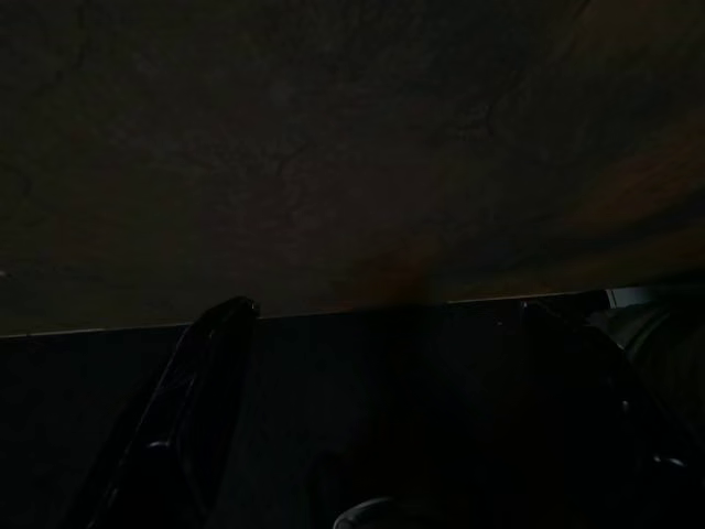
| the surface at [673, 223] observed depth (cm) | 45.7 |
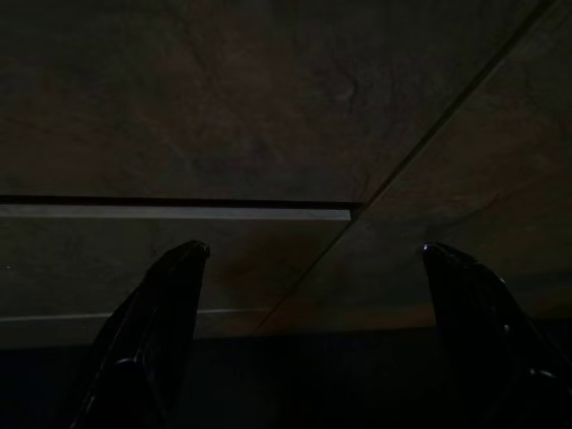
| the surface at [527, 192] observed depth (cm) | 19.7 |
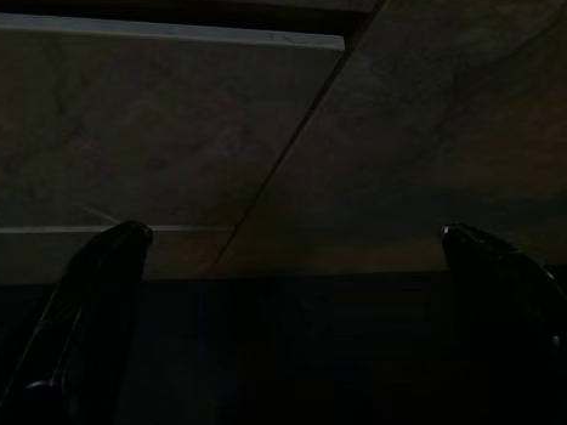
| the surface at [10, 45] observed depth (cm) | 16.6 |
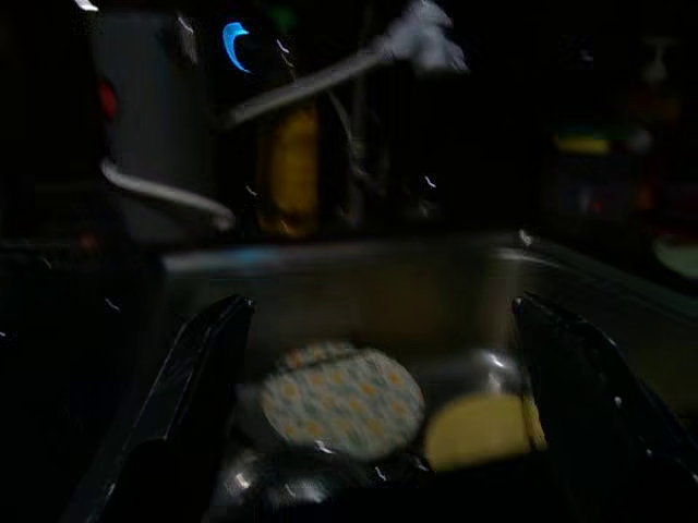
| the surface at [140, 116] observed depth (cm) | 47.3 |
